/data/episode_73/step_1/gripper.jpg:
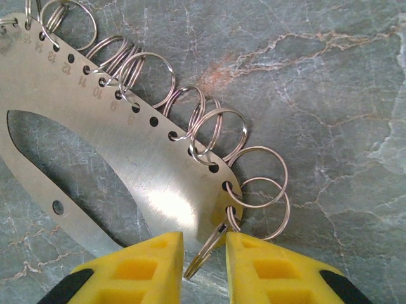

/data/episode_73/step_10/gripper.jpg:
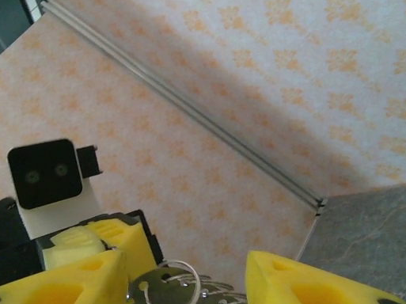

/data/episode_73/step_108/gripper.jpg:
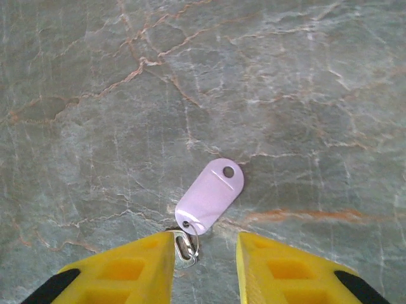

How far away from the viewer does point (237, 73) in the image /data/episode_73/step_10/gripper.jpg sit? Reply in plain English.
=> Point (237, 73) in the image /data/episode_73/step_10/gripper.jpg sits about 26.0 in away.
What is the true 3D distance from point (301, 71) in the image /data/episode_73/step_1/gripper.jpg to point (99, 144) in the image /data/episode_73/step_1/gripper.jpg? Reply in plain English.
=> 3.7 in or so.
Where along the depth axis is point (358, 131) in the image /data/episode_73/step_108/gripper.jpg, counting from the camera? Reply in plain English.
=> About 4.1 in.
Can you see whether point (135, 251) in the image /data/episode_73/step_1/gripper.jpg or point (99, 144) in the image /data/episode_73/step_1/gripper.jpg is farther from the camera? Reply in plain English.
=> It's point (99, 144) in the image /data/episode_73/step_1/gripper.jpg.
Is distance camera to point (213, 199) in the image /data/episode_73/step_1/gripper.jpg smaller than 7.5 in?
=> yes
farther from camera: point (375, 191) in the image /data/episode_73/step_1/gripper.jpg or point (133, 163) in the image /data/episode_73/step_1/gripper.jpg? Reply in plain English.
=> I think point (133, 163) in the image /data/episode_73/step_1/gripper.jpg.
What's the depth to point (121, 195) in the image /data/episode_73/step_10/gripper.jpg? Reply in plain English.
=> 30.8 in.
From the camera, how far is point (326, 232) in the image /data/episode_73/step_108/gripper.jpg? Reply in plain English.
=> Roughly 4.4 in.
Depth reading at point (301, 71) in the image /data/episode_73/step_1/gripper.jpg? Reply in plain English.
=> 3.4 in or so.
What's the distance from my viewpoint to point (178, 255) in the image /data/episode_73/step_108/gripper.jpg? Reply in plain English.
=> Around 5.7 in.
